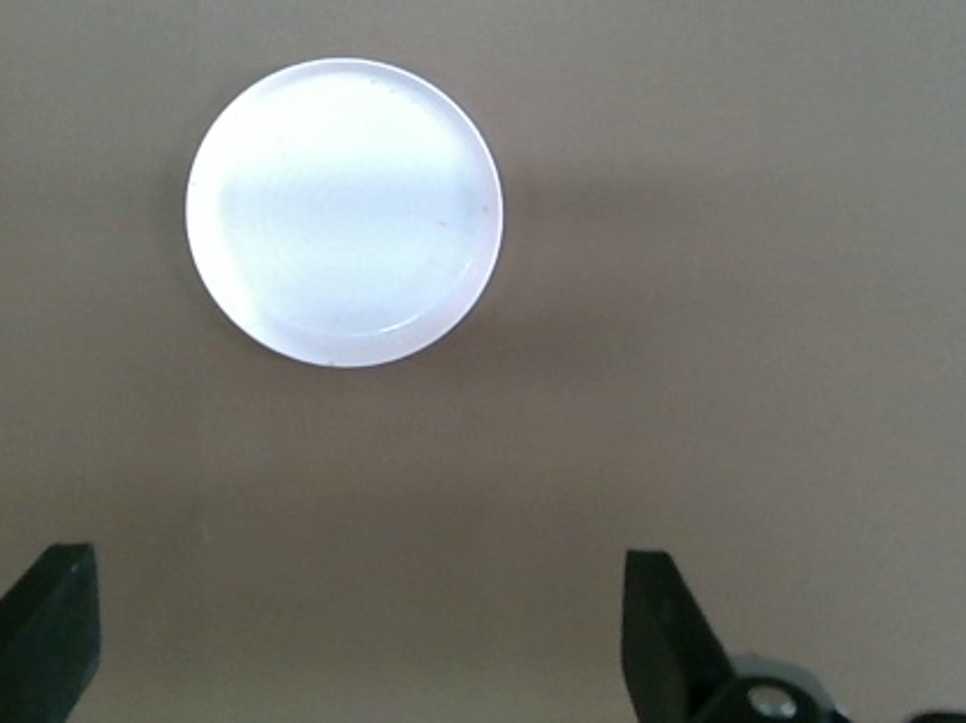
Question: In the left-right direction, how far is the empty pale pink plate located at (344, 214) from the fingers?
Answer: Left 3.7 cm.

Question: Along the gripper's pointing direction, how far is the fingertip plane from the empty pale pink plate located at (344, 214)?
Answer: 38.3 cm.

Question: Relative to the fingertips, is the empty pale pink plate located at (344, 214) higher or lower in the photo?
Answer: Higher.

